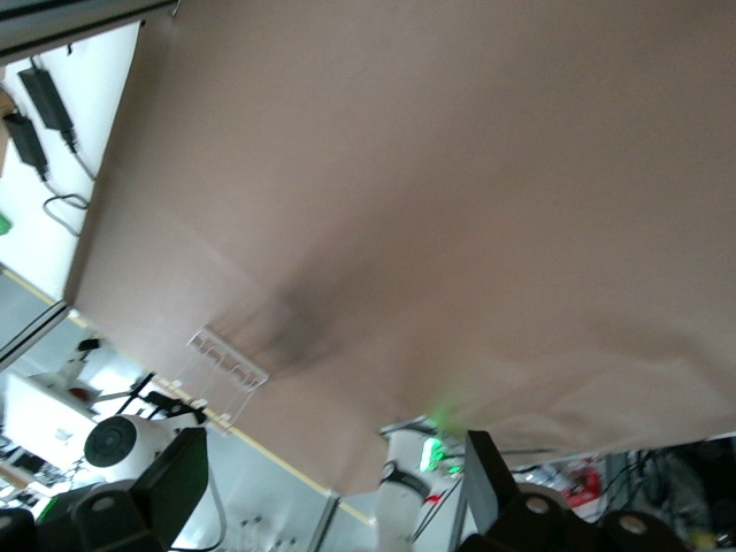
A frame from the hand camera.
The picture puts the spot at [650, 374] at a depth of 0.78m.
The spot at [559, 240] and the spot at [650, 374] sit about 0.33m from each other.
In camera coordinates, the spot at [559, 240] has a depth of 0.68m.
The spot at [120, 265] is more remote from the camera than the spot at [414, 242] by 0.38m.
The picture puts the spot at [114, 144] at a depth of 0.87m.
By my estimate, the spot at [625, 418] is 0.88m from the camera.
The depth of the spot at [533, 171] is 0.62m.
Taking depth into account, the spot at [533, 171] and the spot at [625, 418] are 0.57m apart.
